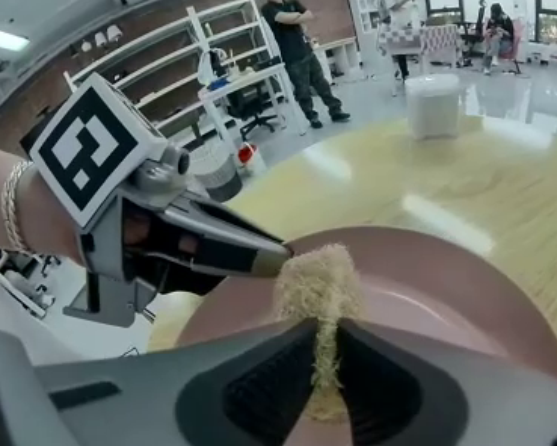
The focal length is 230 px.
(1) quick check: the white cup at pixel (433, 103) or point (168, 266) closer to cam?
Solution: Looks like point (168, 266).
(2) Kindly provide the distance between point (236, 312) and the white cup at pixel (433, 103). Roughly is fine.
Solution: Roughly 33 cm in a straight line.
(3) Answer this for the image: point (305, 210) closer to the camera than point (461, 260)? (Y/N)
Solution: N.
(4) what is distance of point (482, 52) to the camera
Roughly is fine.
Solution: 265 cm.
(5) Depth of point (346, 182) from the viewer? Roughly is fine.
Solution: It's about 27 cm away.
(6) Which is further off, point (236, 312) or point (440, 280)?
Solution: Point (236, 312), I'd say.
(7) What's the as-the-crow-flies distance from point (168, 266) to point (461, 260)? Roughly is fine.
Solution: Around 22 cm.
